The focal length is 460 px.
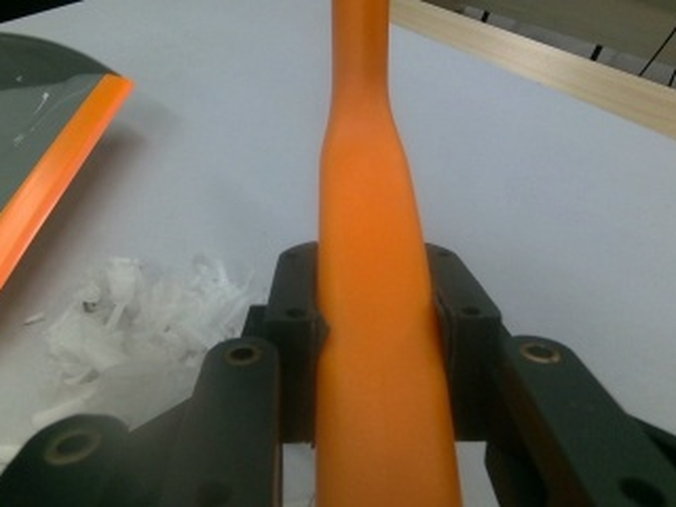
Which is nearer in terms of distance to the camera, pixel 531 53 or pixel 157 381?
pixel 157 381

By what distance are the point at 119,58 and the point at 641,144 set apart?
36.8cm

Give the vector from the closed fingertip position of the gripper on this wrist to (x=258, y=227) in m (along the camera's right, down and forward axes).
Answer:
(-0.045, -0.019, 0.114)

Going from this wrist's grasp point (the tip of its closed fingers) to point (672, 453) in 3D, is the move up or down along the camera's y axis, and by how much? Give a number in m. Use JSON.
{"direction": "down", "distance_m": 0.021}

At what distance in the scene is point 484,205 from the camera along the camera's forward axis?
0.236 metres

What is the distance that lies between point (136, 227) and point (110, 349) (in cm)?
7.2

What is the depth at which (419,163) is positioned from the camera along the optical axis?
10.22 inches

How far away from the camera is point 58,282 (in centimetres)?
20.5

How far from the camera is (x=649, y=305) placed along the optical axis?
0.195 metres

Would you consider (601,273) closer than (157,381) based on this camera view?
No

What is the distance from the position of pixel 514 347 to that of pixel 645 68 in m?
1.441

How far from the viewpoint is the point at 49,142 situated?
22.8 cm

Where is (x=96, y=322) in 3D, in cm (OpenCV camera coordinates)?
(-10.0, 2.8, 18.7)

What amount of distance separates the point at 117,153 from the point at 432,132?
19.0cm

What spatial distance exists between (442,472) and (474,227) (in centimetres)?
17.0

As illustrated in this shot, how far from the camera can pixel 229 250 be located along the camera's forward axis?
21.7 cm

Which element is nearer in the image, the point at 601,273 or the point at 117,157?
the point at 601,273

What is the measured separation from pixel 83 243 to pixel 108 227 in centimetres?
1.4

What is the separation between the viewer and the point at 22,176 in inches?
8.44

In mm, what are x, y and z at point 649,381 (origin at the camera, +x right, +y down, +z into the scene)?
(115, 47, 172)

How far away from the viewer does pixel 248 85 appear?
1.056ft

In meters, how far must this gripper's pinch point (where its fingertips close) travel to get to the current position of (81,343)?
0.132

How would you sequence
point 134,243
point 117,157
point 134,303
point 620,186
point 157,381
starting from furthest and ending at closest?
point 117,157, point 620,186, point 134,243, point 134,303, point 157,381

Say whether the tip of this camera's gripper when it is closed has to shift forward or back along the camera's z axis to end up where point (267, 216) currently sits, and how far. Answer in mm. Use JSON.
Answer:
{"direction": "forward", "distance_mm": 119}

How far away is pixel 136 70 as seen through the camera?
339 mm

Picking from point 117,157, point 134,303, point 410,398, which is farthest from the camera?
point 117,157

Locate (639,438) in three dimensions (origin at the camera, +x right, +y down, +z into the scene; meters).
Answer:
(0.035, 0.022, 0.054)
